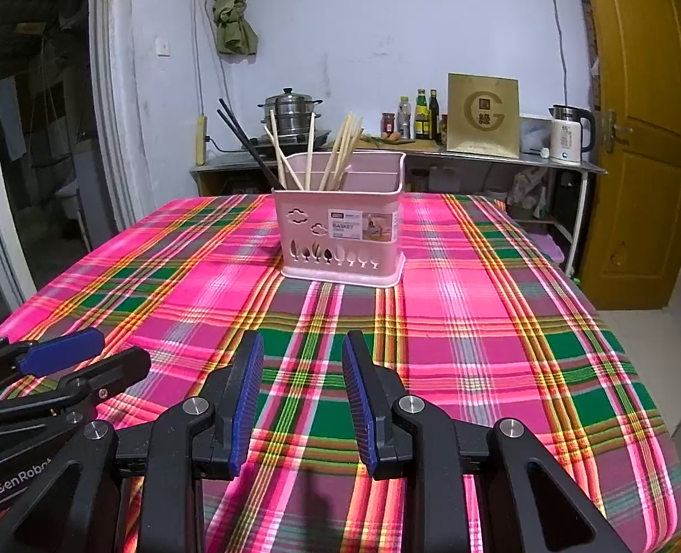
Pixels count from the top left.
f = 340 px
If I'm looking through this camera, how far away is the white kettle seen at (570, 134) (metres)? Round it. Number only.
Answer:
1.01
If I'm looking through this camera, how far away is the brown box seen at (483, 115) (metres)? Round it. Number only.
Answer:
1.08
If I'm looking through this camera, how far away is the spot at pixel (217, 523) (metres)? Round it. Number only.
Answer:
0.15
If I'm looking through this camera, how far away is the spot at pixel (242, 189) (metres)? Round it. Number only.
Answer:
1.54
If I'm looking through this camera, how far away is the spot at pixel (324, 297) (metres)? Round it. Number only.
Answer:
0.37
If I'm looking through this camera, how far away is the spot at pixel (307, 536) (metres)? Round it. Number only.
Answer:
0.15
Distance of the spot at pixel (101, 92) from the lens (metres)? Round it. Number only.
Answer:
0.96
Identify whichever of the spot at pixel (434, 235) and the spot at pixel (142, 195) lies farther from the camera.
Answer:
spot at pixel (142, 195)
